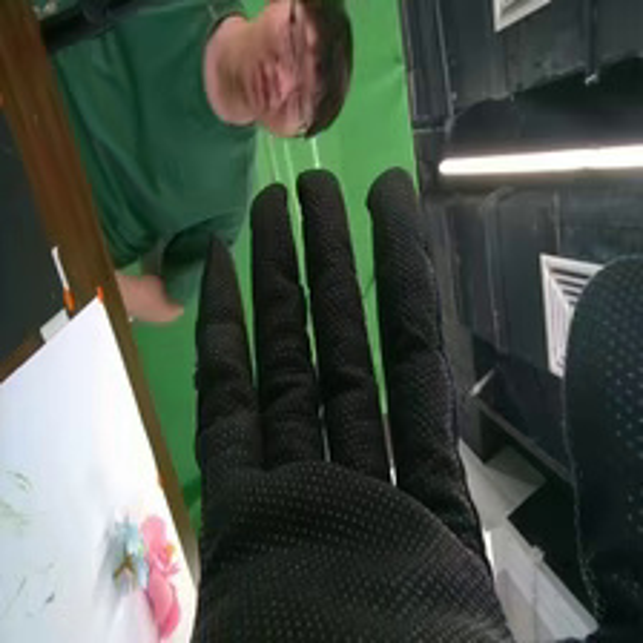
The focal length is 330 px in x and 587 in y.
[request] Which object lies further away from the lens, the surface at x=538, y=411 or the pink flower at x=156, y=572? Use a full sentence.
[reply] Of the surface at x=538, y=411 and the pink flower at x=156, y=572, the one farther from the camera is the surface at x=538, y=411.
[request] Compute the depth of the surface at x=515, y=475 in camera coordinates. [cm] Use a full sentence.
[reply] In camera coordinates, the surface at x=515, y=475 has a depth of 304.6 centimeters.
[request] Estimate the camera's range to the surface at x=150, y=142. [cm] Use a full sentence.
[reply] Seen from the camera, the surface at x=150, y=142 lies at a depth of 68.1 centimeters.
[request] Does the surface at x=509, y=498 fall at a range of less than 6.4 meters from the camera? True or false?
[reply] true
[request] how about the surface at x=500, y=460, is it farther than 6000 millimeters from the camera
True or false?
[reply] false
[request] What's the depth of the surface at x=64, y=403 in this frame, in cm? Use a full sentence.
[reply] From the viewpoint of this photo, the surface at x=64, y=403 is 27.4 centimeters away.
